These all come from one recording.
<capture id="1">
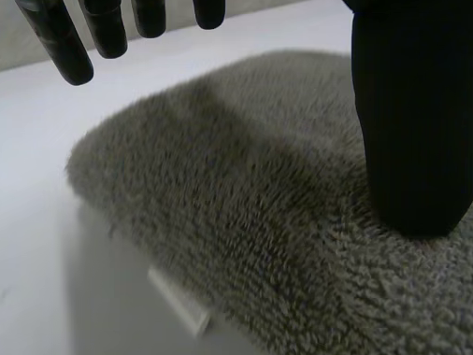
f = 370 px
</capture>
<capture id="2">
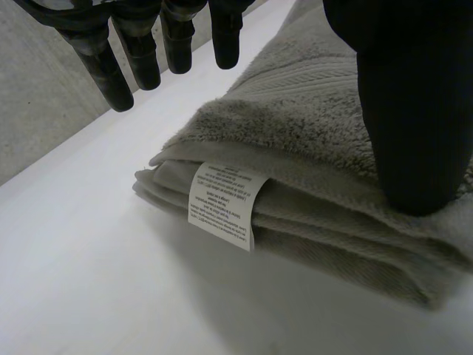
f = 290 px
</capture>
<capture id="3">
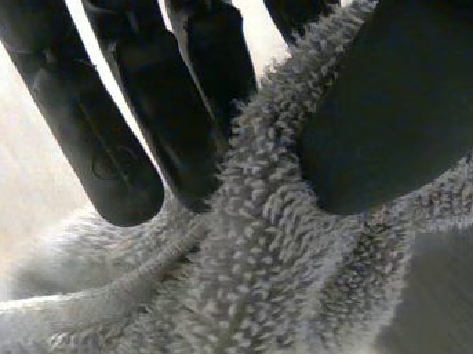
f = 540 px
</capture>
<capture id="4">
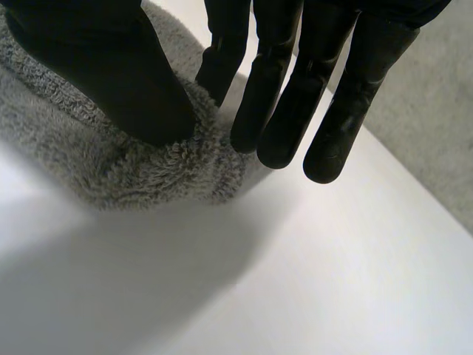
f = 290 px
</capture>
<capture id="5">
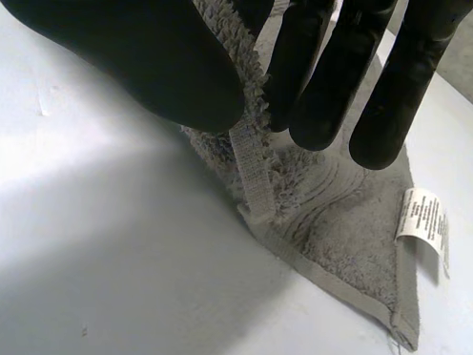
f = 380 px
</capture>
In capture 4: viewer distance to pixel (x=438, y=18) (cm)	49.5
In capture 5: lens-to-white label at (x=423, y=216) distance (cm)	21.1
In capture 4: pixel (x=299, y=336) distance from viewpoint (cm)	16.2
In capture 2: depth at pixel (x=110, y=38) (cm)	57.1
